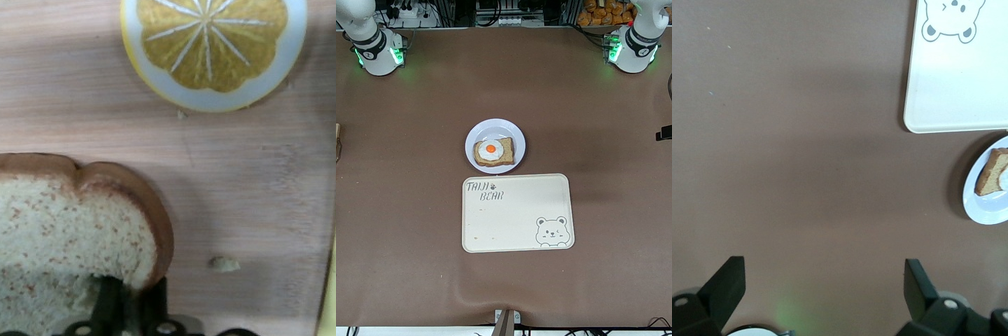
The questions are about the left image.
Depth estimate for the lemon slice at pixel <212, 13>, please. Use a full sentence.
In camera coordinates, the lemon slice at pixel <212, 13> has a depth of 0.123 m.
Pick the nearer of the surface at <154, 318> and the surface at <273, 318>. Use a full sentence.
Checking the surface at <154, 318> against the surface at <273, 318>, the one with less depth is the surface at <154, 318>.
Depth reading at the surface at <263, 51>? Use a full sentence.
The z-distance from the camera to the surface at <263, 51> is 0.125 m.
